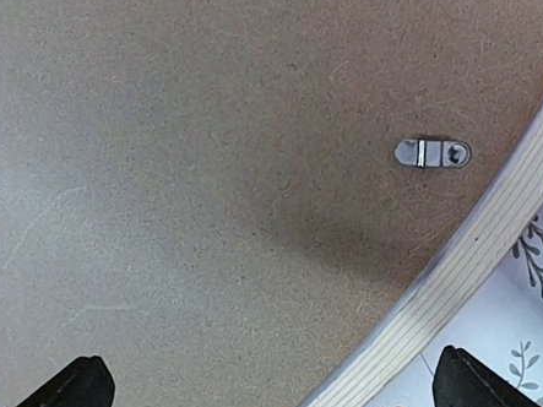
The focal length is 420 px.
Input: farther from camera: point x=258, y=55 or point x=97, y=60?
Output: Point x=97, y=60
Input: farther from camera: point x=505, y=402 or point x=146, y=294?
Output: Point x=146, y=294
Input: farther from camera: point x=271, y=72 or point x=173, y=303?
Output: Point x=173, y=303
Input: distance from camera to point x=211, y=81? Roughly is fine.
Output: 14 cm
